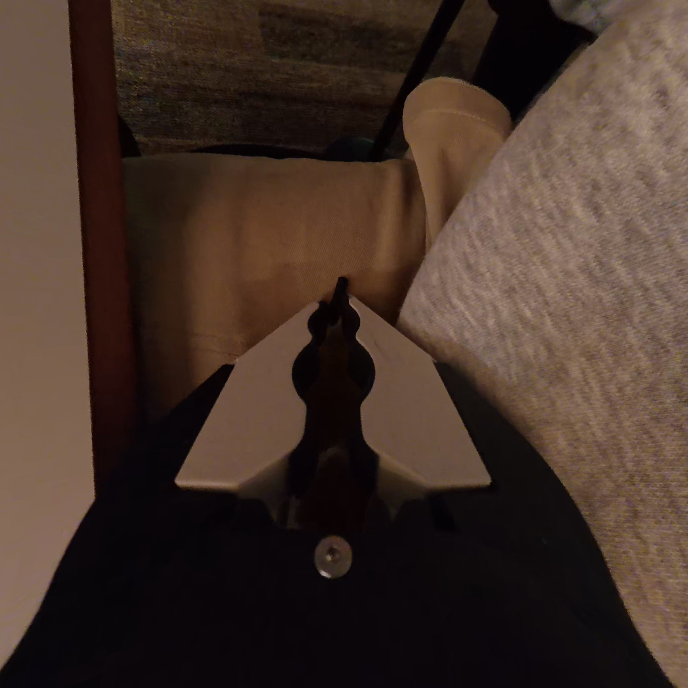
**Where along the depth axis is point column 95, row 415, counting from the camera?**
0.084m

**depth from camera for point column 506, row 121**
0.145m

**How far from the camera would you say point column 256, row 333 is?**
0.132m

**Estimate the true distance between point column 95, row 415 and point column 257, row 5.**
1.218m

**point column 257, row 5 further than 2m from cam**
no

**Compute the depth of point column 4, row 253 in camera coordinates.**
0.080m

**How far back from the lens is point column 32, row 599?**
0.076m

**What is the Euclidean distance between point column 256, row 333 and point column 506, row 121?**
0.147m

